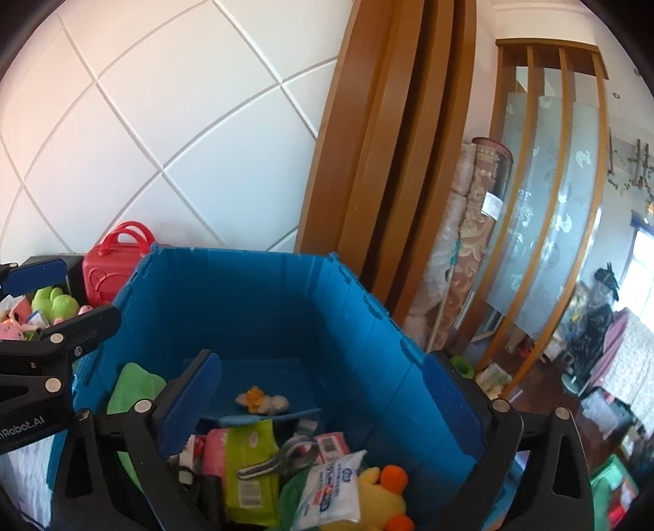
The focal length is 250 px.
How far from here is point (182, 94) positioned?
18.71 inches

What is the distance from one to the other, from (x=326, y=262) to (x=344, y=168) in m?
0.291

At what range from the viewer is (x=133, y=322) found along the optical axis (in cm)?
27.6

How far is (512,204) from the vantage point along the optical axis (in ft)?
2.892

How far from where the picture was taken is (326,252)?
30.15 inches

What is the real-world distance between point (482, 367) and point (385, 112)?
1220 mm

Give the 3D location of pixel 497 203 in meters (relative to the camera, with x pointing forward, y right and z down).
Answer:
(0.840, 0.737, -0.318)

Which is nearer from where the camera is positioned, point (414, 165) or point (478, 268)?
point (414, 165)

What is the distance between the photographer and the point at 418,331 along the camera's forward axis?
40.88 inches

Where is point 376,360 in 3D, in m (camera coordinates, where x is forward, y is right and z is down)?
(0.365, 0.083, 0.124)

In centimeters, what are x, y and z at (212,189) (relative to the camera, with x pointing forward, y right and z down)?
(64.9, -31.7, -25.9)

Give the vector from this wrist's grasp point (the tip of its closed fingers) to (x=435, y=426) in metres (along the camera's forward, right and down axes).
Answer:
(0.110, 0.133, 0.138)

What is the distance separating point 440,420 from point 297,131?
76.5 cm

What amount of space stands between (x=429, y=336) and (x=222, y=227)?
0.960m

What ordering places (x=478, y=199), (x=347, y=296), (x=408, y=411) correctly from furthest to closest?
(x=478, y=199), (x=347, y=296), (x=408, y=411)

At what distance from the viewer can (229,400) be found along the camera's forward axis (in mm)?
486

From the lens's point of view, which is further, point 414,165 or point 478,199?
point 478,199

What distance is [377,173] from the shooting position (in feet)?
2.140

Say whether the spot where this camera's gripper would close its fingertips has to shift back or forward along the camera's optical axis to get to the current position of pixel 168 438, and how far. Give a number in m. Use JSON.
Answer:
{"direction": "back", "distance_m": 0.070}

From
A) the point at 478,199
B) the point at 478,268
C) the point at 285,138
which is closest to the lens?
the point at 285,138

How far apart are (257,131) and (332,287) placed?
1.620ft

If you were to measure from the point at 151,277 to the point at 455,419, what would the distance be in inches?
18.14

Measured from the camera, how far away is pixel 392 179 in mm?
709

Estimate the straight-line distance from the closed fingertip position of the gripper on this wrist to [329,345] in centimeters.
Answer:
39.4

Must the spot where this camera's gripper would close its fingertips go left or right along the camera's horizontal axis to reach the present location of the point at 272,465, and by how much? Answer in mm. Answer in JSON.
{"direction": "left", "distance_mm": 61}

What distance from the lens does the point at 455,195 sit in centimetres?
84.9
